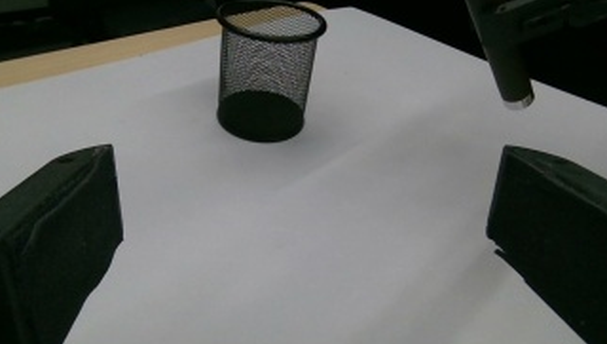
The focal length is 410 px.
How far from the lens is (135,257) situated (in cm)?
25.1

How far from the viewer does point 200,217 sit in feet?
0.94

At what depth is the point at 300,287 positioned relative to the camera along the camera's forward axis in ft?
0.84

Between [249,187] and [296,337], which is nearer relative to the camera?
[296,337]

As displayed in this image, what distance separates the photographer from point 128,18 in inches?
41.83

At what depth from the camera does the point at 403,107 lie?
0.45m

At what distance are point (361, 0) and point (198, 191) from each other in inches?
48.95

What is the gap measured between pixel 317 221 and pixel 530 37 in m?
0.17

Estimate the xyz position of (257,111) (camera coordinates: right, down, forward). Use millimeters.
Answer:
(-39, -51, 344)

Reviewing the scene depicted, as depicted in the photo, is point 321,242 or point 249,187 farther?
point 249,187

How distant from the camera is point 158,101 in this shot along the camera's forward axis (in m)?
0.39

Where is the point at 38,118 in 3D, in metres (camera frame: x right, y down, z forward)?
(-0.229, -0.046, 0.341)

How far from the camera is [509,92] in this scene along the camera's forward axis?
268mm

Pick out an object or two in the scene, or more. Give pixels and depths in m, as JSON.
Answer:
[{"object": "cup", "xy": [270, 69], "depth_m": 0.319}]

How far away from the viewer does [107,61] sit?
473 mm

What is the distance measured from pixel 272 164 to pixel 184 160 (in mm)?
71

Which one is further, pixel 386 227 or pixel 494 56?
pixel 386 227

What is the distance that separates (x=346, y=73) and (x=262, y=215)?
26.3 centimetres
